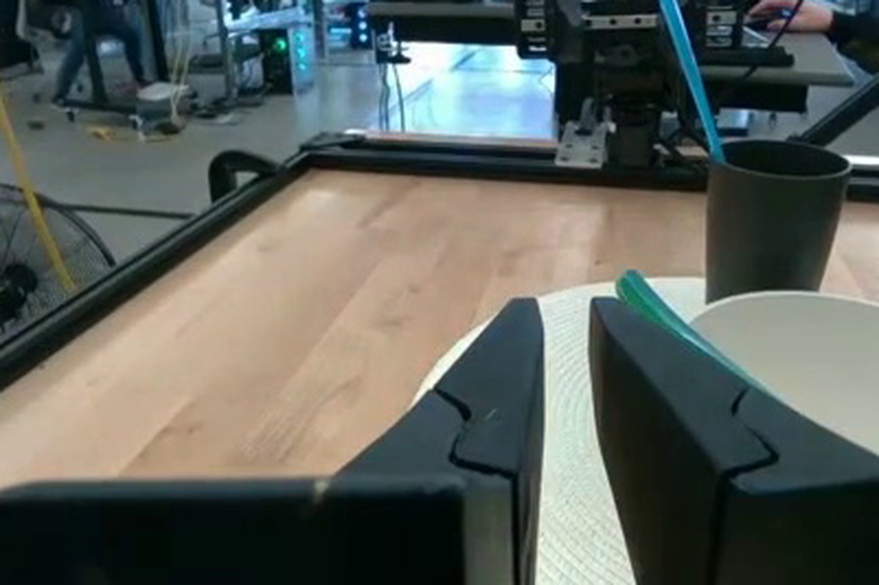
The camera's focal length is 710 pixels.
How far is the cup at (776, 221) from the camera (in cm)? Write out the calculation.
Physical span ≈ 6.9 cm
Opposite edges: (706, 221), (838, 221)
Span in pixels = 838 − 706 = 132 px
Depth = focal length × physical span ÷ span in pixels = 710 × 6.9 ÷ 132 = 37.1 cm
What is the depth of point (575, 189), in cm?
74.7
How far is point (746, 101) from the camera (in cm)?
104.5
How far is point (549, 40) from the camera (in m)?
0.597
